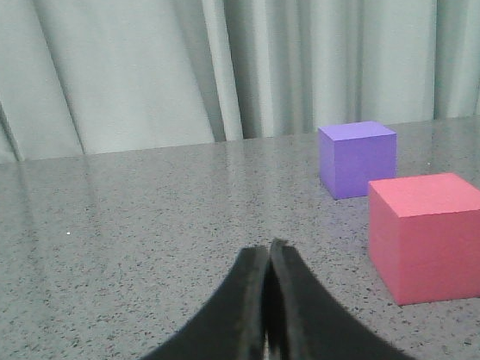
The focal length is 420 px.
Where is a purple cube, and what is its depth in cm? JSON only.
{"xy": [357, 150], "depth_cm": 39.5}
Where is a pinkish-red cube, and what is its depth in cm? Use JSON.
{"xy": [435, 227], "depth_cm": 23.9}
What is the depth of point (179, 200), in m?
0.442
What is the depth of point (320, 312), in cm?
8.1
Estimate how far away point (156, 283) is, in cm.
29.8
